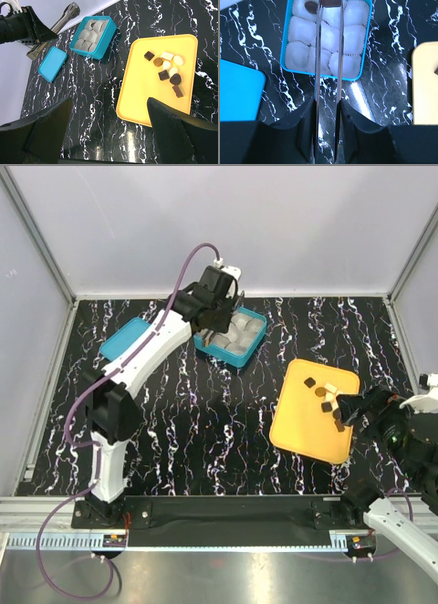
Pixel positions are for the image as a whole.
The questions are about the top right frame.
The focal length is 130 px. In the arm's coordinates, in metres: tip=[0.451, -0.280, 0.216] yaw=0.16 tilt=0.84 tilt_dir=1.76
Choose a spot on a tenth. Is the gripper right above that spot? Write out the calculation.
Tenth: at (310, 6)
Going straight down, the gripper lands at: (331, 88)
Error right in the picture ≈ -0.051 m
Error up in the picture ≈ 0.197 m
Picture right, in the arm's axes = (cos(yaw), sin(yaw)) = (cos(0.16), sin(0.16)) = (0.987, 0.159)
Picture up, in the arm's axes = (-sin(yaw), cos(yaw)) = (-0.159, 0.987)
Move = error right × picture right + error up × picture up = -0.051 × (0.987, 0.159) + 0.197 × (-0.159, 0.987) = (-0.082, 0.186) m
New position = tip + move = (0.451, -0.280) + (-0.082, 0.186) = (0.369, -0.094) m
Length of the move = √((-0.082)² + 0.186²) = 0.203 m
Lined up (within 0.02 m)? 0.203 ≥ 0.02, so no
